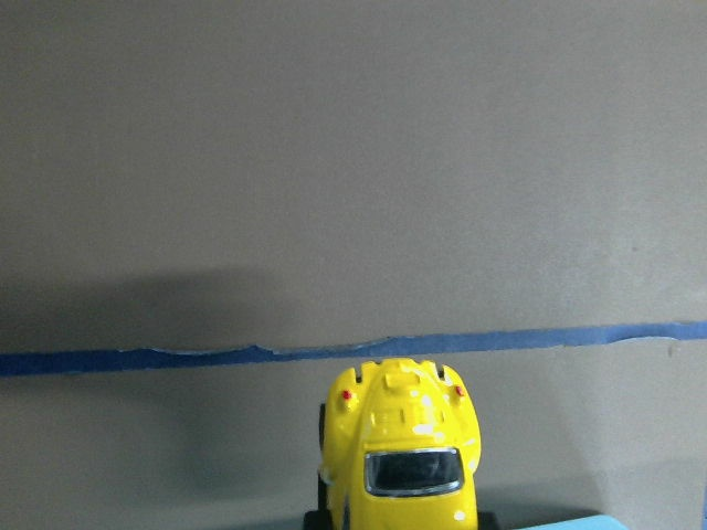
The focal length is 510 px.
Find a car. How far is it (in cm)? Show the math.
Position in the image: (399, 424)
Endpoints: (319, 442), (480, 447)
Size in the image = sqrt((480 - 319)^2 + (447 - 442)^2) = 161 px
Real size: about 4.4 cm
Distance from the camera = focal length * real size / size in the image = 510 * 4.4 / 161 = 13.9 cm
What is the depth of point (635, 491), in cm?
28.3
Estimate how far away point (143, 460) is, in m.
0.232
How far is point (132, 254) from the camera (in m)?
0.219
